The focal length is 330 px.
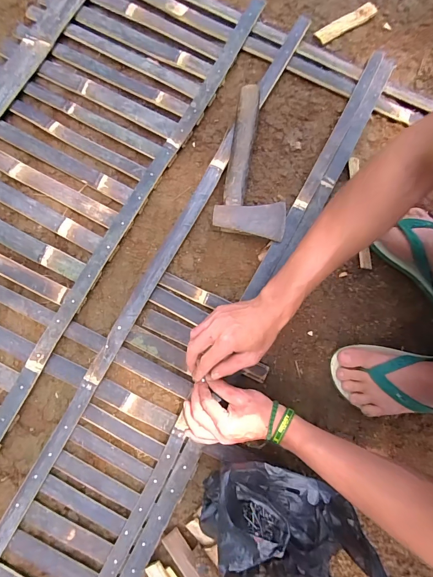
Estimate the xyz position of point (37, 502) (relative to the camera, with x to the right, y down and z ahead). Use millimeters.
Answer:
(-264, 317, 442)

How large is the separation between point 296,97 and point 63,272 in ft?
1.818

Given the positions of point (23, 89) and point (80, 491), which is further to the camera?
point (23, 89)

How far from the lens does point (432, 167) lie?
0.377 m

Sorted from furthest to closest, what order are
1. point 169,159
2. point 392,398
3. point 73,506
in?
point 169,159 → point 392,398 → point 73,506

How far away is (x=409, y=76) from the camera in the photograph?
71.2 centimetres

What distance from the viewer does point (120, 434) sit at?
0.482 meters

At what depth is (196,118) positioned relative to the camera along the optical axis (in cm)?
61.5

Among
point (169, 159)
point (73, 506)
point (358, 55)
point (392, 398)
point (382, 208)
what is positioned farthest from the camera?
point (358, 55)

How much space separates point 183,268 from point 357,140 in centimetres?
40.5

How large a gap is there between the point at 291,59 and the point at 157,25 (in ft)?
0.896

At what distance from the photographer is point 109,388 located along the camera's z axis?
497 mm

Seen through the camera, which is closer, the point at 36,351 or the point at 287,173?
the point at 36,351

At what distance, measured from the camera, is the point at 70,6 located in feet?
2.143

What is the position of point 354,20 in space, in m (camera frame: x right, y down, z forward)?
(0.271, -0.531, 0.714)

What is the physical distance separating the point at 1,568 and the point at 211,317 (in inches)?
18.28

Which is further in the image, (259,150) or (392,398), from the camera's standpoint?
(259,150)

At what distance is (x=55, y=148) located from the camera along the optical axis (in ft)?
1.944

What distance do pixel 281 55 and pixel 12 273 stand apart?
0.642 m

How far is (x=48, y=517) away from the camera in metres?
0.438

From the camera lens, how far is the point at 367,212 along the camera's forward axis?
40.4 cm

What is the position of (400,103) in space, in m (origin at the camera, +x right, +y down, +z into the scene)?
(0.351, -0.351, 0.683)

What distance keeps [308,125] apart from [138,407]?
1.972 feet
